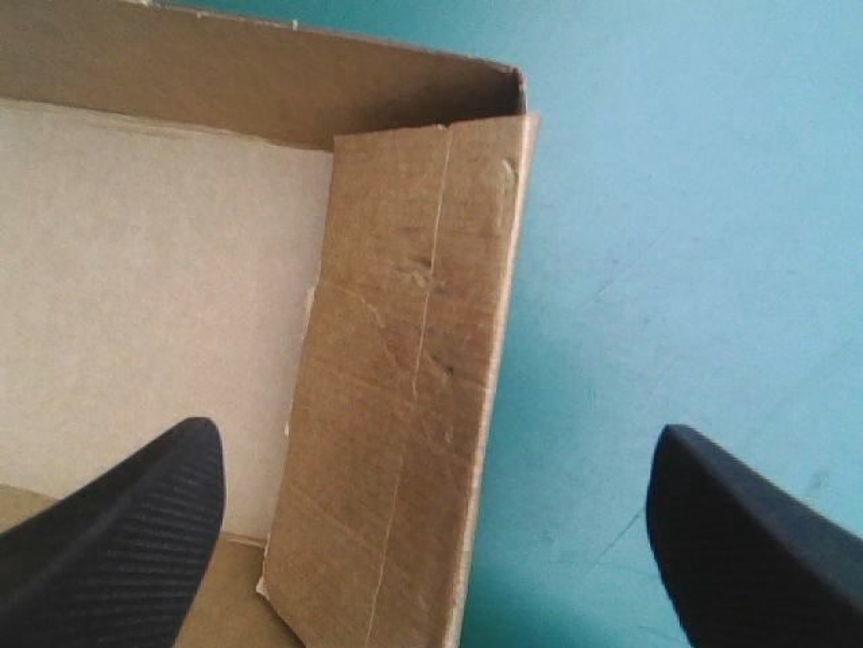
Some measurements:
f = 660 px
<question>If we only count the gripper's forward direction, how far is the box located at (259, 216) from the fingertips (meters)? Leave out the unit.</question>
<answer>0.179</answer>
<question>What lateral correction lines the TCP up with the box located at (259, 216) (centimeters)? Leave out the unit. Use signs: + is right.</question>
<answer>-7.6</answer>
